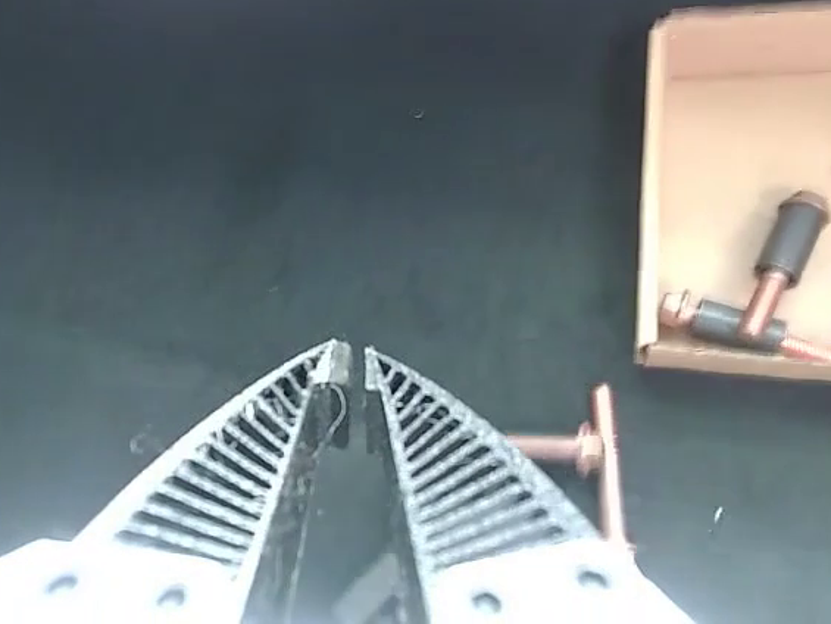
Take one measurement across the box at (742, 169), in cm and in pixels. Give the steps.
Actual size ≈ 15.7 cm
Edge pixels: (742, 8), (742, 373)
Size in pixels = 373 - 8 = 365 px
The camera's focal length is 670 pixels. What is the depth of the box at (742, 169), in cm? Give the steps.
Depth = focal length · actual size / size in pixels = 670 · 15.7 / 365 = 28.8 cm
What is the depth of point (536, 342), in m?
0.324
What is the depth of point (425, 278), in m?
0.350
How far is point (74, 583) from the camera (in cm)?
7.5
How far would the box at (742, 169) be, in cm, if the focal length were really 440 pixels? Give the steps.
Depth = focal length · actual size / size in pixels = 440 · 15.7 / 365 = 18.9 cm
